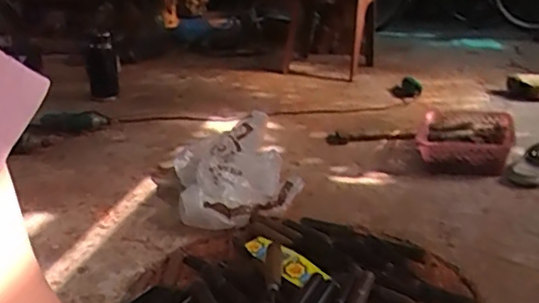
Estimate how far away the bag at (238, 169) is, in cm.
120.1
